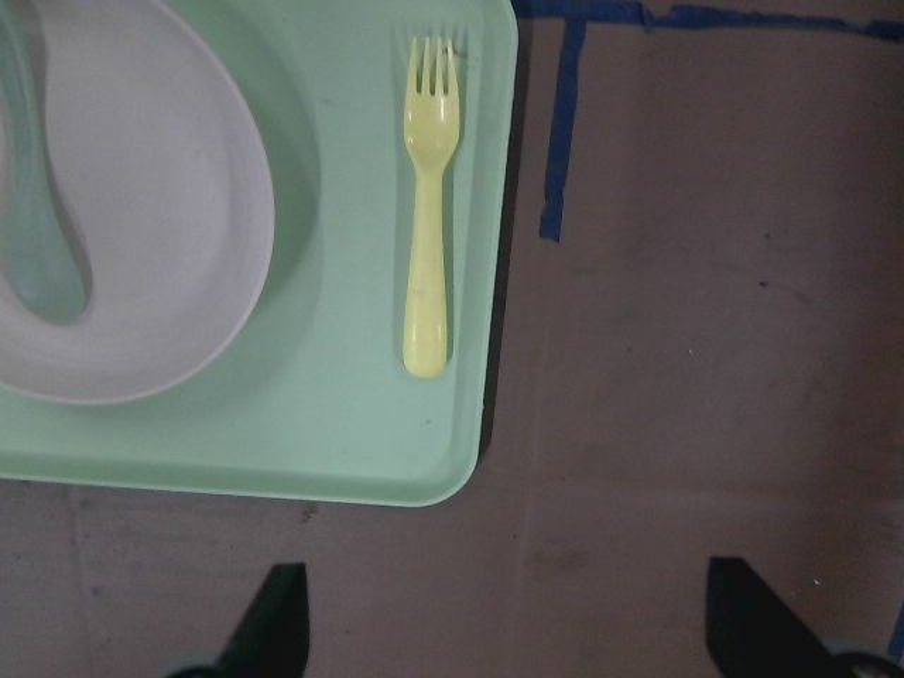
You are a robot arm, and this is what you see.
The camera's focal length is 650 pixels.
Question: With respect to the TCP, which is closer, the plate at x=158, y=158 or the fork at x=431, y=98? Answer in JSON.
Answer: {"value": "fork"}

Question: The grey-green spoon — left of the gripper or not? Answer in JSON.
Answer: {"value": true}

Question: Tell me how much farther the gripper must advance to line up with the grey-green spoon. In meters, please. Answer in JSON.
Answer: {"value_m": 0.156}

